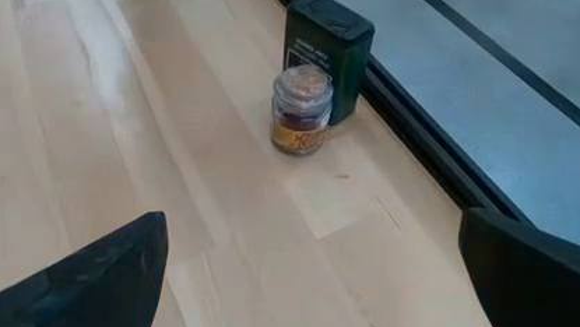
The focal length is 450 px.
Question: How far away does the small jar seen at 301,111 sit from the point where this was shot? Roughly is fine.
Answer: 30 centimeters.

Question: Find how much deeper the point at 52,85 is than the dark block seen at 329,41 in this image. Roughly is fine.
Answer: 6 centimeters.

Question: Can you tell how far the point at 442,294 is from the camera? Roughly is fine.
Answer: 27 centimeters.

Question: Which sits in front relative to the camera, the point at 538,305 or the point at 146,129?
Answer: The point at 538,305.

Question: Which one is more distant from the lens: the point at 454,52 or the point at 292,35?
Answer: The point at 454,52.

Question: distance camera the point at 470,255
Roughly is fine.
Answer: 10 centimeters.

Question: Distance between the small jar seen at 301,111 and the dark block seen at 329,41 please
Roughly is fine.
Answer: 5 centimeters.

Question: What's the straight distance from the point at 146,129 over to the point at 454,52? Roughly is fine.
Answer: 171 centimeters.

